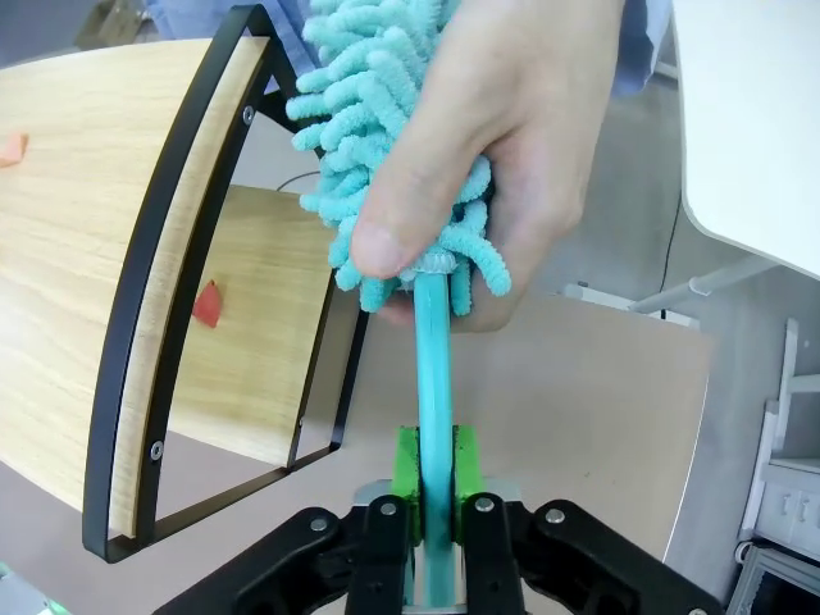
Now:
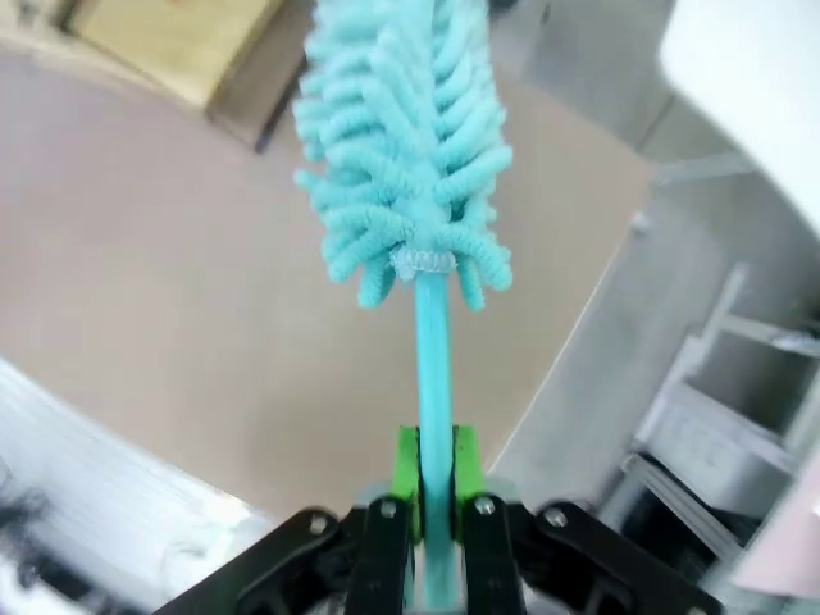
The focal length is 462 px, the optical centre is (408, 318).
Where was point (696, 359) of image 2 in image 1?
[779, 431]
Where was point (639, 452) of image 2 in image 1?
[750, 539]
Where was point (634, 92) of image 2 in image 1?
[644, 200]
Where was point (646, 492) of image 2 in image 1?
[764, 574]
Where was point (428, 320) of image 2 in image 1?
moved
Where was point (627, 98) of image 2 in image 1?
[638, 208]
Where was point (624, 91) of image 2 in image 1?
[634, 203]
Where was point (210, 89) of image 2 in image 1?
[289, 448]
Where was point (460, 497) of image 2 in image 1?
on the gripper
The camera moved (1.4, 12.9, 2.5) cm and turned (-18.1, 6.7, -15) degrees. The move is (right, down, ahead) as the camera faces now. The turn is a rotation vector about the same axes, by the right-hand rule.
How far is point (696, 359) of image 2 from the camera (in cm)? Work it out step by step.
Same point in image 1: (779, 431)
Lens distortion: too large to triangulate
Depth ~ 137.9 cm
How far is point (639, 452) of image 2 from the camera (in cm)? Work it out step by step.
Same point in image 1: (750, 539)
Lens distortion: too large to triangulate
Depth ~ 141.6 cm
